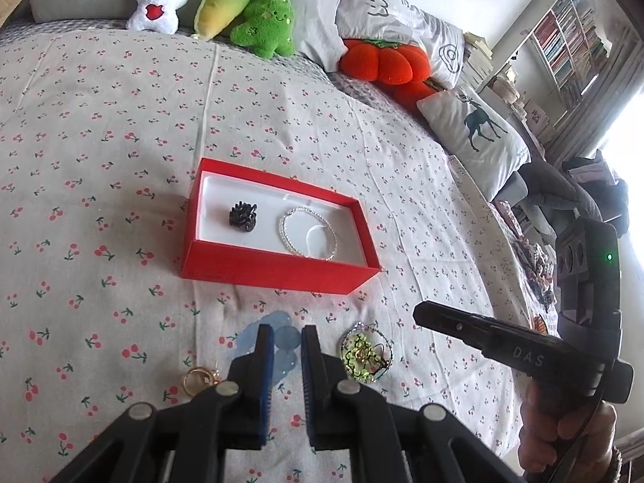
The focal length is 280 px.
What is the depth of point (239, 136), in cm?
34.0
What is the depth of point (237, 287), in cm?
25.1
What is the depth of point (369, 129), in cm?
52.3
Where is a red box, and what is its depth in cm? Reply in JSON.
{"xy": [278, 273], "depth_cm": 24.2}
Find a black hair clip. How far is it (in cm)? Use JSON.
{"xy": [242, 215], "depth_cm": 23.1}
